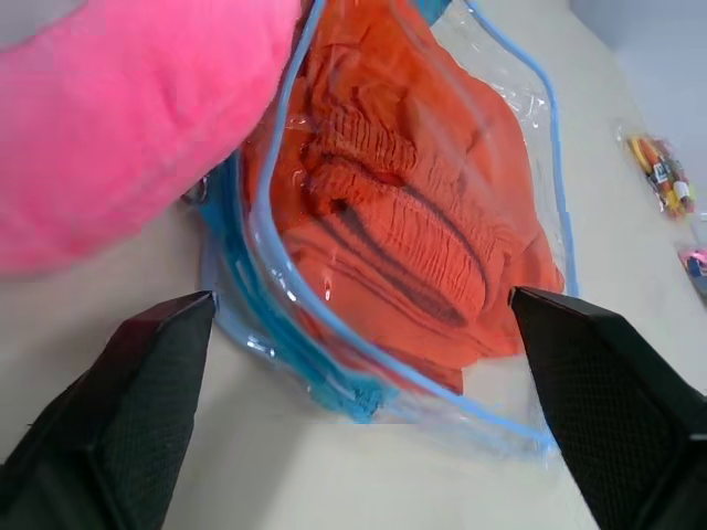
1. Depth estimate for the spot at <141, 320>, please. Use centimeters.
7.4cm or so.
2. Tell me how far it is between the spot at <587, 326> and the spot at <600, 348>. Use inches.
That's roughly 0.2in.
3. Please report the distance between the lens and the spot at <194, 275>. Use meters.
About 0.133m.
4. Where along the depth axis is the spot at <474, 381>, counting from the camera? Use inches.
Its depth is about 7.3in.
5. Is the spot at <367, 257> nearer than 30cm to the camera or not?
Yes
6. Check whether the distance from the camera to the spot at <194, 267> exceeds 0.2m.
No
